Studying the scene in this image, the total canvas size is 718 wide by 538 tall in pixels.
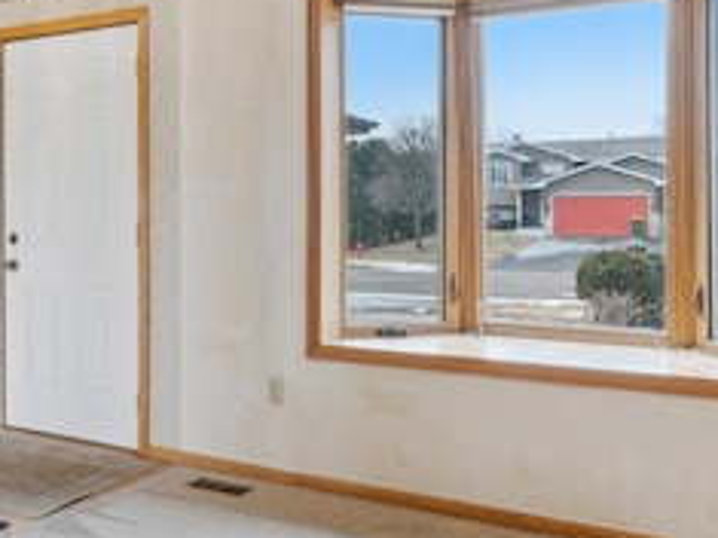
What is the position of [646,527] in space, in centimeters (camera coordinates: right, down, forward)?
(98, 89, 316)

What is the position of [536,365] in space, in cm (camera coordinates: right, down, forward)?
(64, 35, 332)

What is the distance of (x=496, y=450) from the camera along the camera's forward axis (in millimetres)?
3389

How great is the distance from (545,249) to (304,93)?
1.25 meters

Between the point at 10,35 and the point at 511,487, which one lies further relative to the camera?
the point at 10,35

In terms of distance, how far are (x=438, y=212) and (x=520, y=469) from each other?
1175 millimetres

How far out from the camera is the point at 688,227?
3.54 metres

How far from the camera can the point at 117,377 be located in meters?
4.20

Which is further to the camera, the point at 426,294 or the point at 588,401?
the point at 426,294

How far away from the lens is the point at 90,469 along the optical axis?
389 centimetres

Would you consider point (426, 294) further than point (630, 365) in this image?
Yes

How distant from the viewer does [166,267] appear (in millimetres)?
3980

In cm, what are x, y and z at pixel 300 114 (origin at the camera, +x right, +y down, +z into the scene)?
(-26, -66, 362)

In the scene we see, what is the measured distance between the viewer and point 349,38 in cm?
384

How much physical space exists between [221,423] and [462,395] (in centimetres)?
115

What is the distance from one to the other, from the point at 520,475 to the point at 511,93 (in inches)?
63.6

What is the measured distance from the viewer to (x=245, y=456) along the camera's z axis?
152 inches

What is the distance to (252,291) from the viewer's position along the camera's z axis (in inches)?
149

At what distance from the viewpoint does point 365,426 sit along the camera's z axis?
362 cm

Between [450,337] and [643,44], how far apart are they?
1464mm

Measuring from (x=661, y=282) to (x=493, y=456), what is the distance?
0.99 metres
